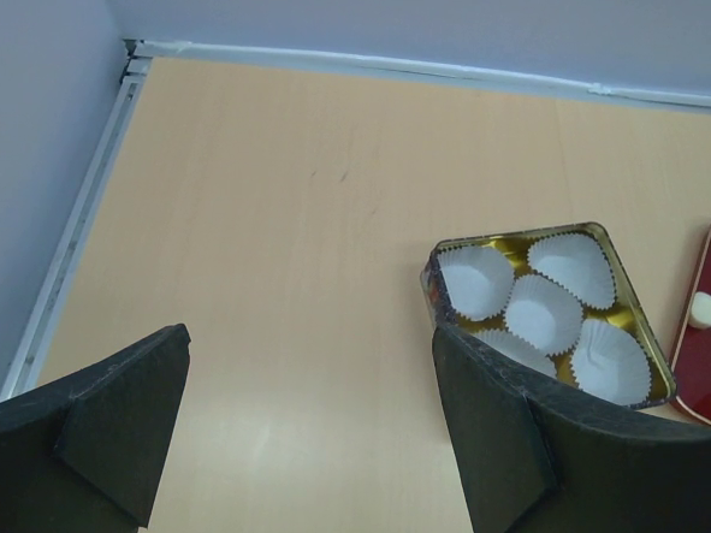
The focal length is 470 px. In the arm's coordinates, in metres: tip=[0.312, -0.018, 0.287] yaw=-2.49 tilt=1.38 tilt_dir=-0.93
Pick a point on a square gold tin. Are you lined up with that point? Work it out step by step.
Square gold tin: pixel (627, 314)
Spot straight below the gripper: (309, 456)
Offset right in the picture ≈ 0.284 m
Offset up in the picture ≈ 0.115 m
Picture right, in the arm's axes = (cos(yaw), sin(yaw)) = (cos(-2.49), sin(-2.49)) = (-0.795, -0.606)
Picture up, in the arm's axes = (-sin(yaw), cos(yaw)) = (0.606, -0.795)
Move = offset right × picture right + offset up × picture up = 0.284 × (-0.795, -0.606) + 0.115 × (0.606, -0.795) = (-0.156, -0.264) m
Target = tip + move = (0.312, -0.018) + (-0.156, -0.264) = (0.156, -0.282) m
Distance to move = √((-0.156)² + (-0.264)²) = 0.307 m
Lined up (within 0.02 m)? 0.307 ≥ 0.02, so no
